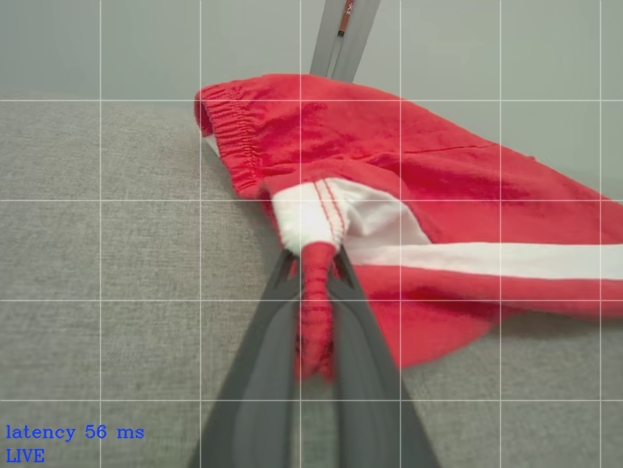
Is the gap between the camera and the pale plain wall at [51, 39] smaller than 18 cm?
No
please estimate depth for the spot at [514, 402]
The camera is 12.7 cm from the spot at [514, 402].
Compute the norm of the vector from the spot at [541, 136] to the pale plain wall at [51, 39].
About 92.0 cm apart.
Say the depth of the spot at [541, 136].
It's about 68.6 cm away.
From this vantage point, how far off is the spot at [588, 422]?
That's 12.9 cm.
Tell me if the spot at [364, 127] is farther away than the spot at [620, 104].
No
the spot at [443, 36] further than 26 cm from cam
Yes
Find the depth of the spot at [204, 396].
About 10.1 cm.
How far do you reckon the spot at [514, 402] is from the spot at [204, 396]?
11.9 cm or so.
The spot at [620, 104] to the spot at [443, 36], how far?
I get 48.7 cm.
